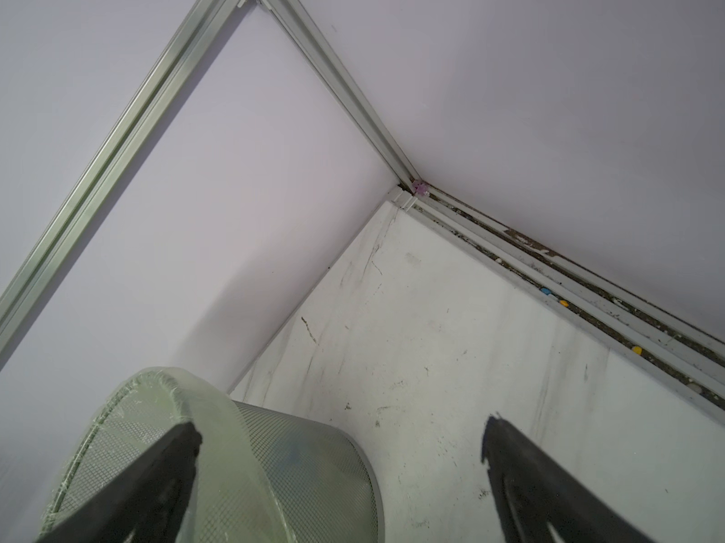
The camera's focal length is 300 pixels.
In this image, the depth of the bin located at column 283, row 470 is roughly eleven inches.
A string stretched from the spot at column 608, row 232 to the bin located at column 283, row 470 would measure fifteen inches.
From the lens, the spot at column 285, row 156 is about nineteen inches away.
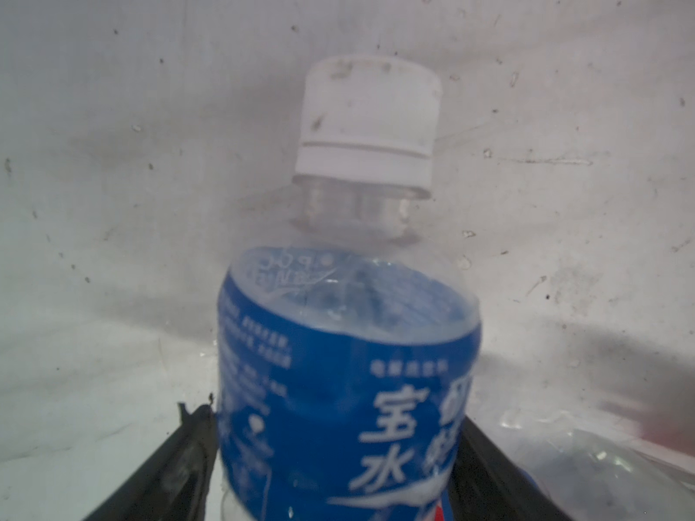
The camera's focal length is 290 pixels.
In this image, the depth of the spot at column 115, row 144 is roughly three inches.
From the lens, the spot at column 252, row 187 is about four inches away.
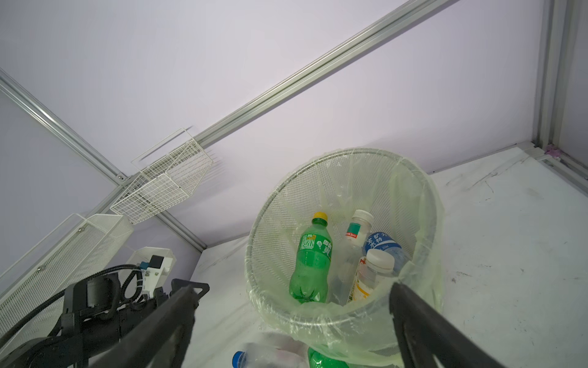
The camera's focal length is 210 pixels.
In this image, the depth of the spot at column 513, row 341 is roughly twelve inches.
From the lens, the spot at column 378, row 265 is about twelve inches away.
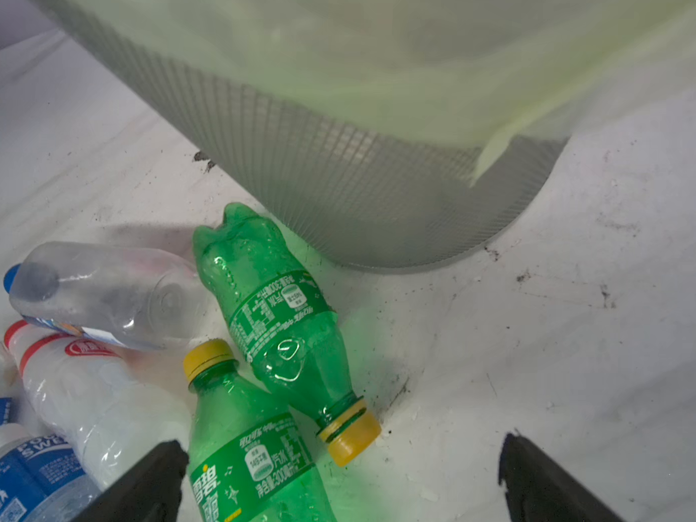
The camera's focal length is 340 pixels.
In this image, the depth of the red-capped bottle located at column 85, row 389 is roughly eight inches.
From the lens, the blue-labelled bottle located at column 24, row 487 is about eight inches away.
